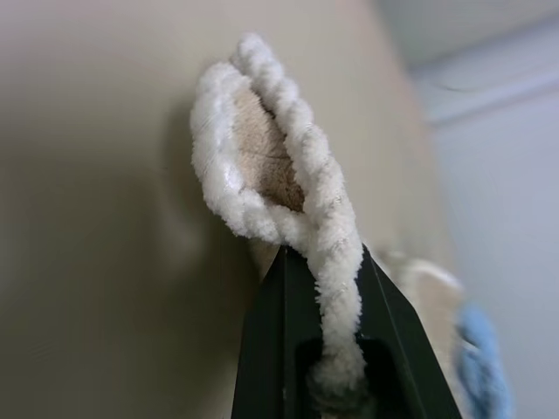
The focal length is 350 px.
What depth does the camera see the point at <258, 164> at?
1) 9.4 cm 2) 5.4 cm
1) 9.4 cm
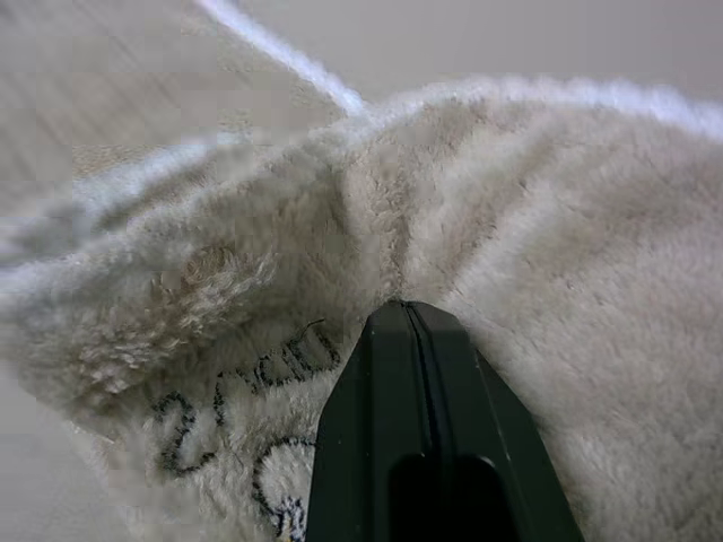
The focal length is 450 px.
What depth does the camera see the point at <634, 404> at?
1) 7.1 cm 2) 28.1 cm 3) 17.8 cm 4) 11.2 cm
1) 7.1 cm
